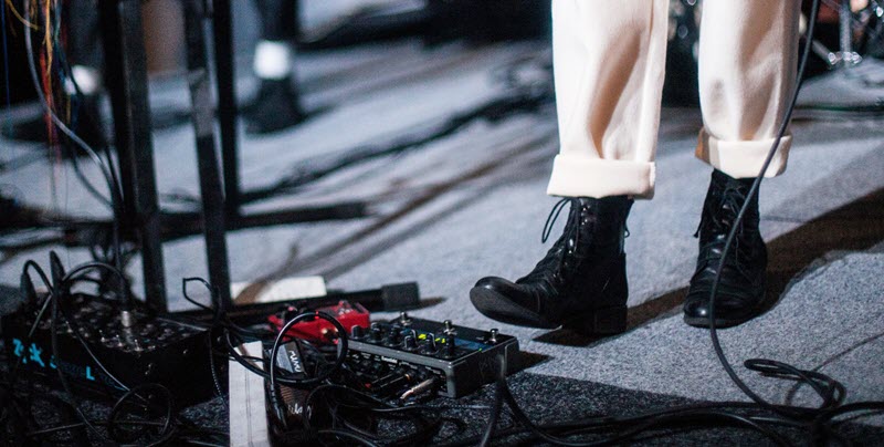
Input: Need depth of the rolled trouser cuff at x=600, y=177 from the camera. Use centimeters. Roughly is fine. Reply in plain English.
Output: The rolled trouser cuff at x=600, y=177 sits 209 cm from the camera.
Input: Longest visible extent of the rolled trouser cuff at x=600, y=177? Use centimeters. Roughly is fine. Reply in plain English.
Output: End to end, the rolled trouser cuff at x=600, y=177 spans about 16 cm.
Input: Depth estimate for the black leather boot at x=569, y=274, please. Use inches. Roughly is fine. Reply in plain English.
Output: The black leather boot at x=569, y=274 appears at a camera distance of 83 in.
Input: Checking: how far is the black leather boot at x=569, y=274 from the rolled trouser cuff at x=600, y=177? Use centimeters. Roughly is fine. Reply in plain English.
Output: Measured point to point, the black leather boot at x=569, y=274 and the rolled trouser cuff at x=600, y=177 are 16 cm apart.
